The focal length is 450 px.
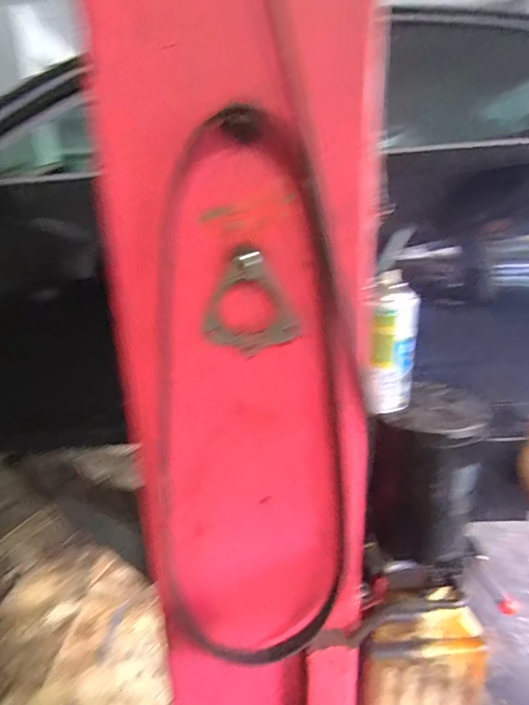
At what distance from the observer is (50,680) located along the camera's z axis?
1.75m

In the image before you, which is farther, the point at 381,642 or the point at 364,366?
the point at 381,642

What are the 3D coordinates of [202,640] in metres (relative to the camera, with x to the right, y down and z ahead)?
(-0.084, 0.393, 0.615)

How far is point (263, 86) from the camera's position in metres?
0.42

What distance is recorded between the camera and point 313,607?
2.137 ft

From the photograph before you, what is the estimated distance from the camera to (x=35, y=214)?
1.62m

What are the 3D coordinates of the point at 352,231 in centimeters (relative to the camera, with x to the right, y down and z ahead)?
(9.4, -12.9, 48.0)

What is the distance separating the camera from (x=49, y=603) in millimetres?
2063

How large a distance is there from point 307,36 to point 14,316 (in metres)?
1.74

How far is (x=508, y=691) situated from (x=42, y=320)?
89.06 inches

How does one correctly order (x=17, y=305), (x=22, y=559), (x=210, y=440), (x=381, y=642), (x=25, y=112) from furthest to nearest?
(x=22, y=559) > (x=17, y=305) > (x=25, y=112) > (x=381, y=642) > (x=210, y=440)

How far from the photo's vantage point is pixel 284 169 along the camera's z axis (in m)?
0.45

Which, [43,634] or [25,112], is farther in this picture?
[43,634]

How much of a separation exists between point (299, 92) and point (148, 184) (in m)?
0.17

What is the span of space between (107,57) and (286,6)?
0.17m

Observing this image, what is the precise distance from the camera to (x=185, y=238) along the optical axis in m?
0.48

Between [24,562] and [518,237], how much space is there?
2.86m

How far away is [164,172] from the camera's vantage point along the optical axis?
44.9 centimetres

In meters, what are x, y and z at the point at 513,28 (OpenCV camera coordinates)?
(1.054, -1.371, 1.909)

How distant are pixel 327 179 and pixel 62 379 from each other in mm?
1758

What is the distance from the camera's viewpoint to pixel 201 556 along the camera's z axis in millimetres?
602

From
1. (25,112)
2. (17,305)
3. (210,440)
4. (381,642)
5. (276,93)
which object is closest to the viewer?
(276,93)
